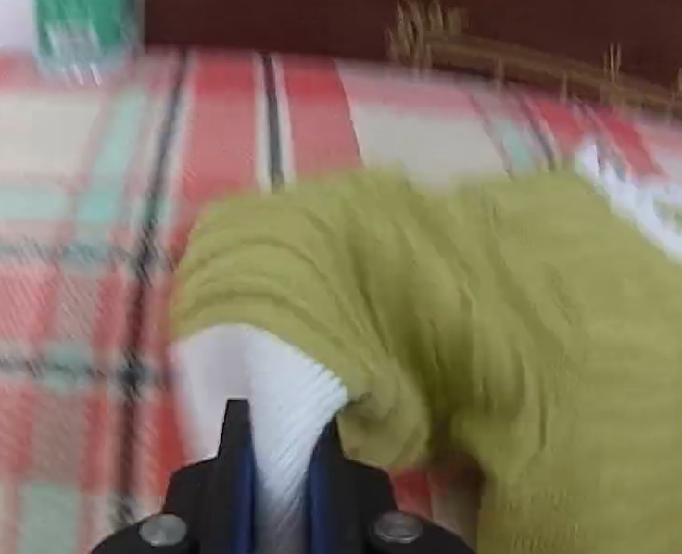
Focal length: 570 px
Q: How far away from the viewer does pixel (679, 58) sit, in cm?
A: 36.3 cm
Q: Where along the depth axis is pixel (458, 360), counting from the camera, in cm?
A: 15.6 cm
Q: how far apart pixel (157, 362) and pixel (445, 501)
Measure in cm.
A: 9.8 cm
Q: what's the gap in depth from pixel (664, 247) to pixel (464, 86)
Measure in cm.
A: 9.1 cm
